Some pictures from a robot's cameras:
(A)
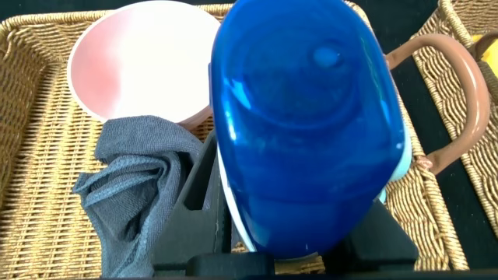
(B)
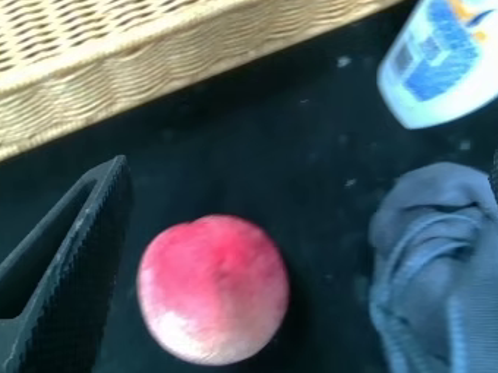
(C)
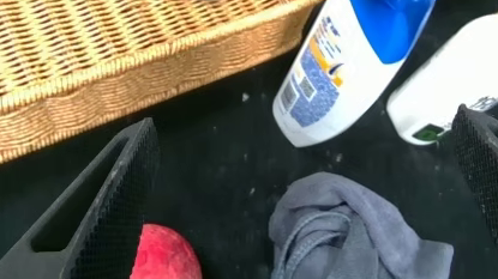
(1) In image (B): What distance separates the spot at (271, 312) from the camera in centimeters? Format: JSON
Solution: {"answer_cm": 20.2}
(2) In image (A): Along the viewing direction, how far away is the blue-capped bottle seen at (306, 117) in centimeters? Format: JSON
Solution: {"answer_cm": 5.2}
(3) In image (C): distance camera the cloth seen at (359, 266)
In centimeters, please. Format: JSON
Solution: {"answer_cm": 21.9}
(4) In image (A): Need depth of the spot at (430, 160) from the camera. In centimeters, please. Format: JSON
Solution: {"answer_cm": 20.0}
